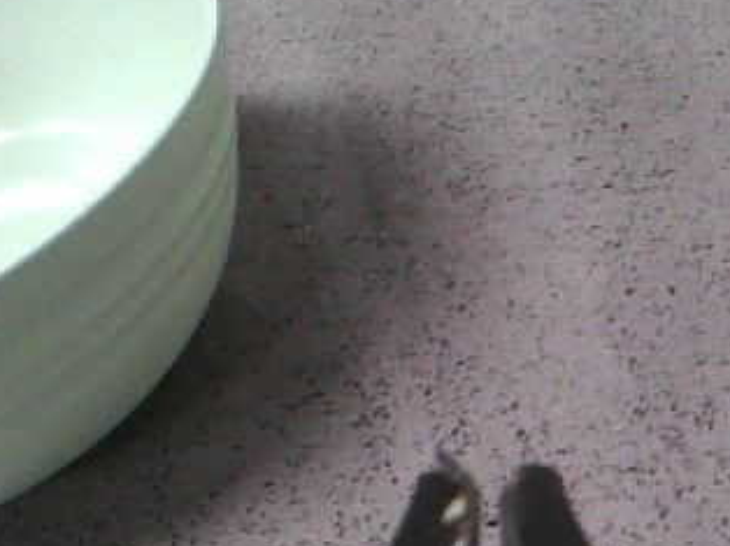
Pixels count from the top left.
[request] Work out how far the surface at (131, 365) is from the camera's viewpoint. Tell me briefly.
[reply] Roughly 26.1 cm from the viewpoint.
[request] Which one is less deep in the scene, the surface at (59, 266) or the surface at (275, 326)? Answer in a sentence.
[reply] The surface at (59, 266) is in front.
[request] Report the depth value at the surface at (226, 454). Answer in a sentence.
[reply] It's about 29.7 cm away.
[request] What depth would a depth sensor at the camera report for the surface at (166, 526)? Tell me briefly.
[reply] Maybe 28.6 cm.
